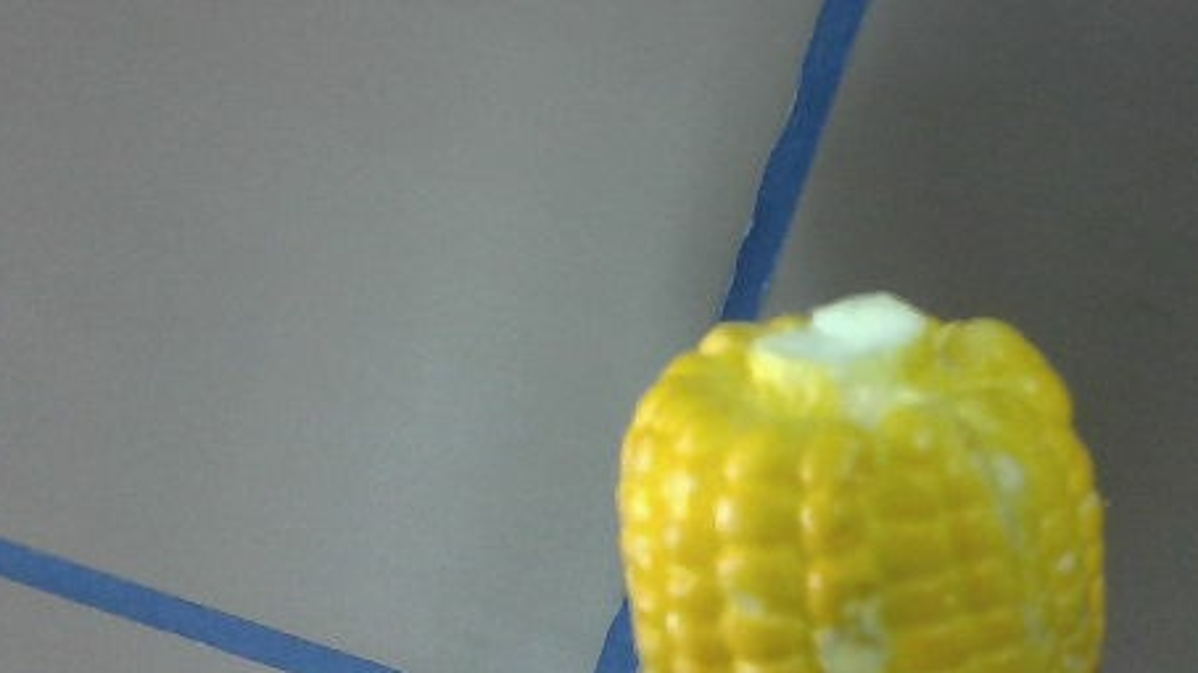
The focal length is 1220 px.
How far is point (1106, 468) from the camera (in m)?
0.304
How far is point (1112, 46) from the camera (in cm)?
29.0
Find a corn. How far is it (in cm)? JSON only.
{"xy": [861, 508], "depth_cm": 12.6}
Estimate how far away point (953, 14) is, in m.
0.290
